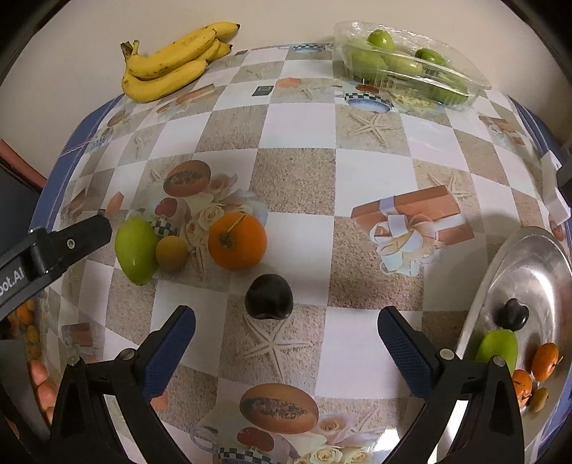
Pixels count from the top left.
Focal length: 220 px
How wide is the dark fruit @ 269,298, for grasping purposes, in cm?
2.7 cm
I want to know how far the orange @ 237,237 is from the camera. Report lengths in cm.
12.1 cm
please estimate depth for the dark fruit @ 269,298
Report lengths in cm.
11.7 cm
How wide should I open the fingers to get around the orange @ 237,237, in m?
0.036 m
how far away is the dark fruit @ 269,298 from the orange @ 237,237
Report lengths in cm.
3.8 cm
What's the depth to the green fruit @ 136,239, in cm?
13.3 cm
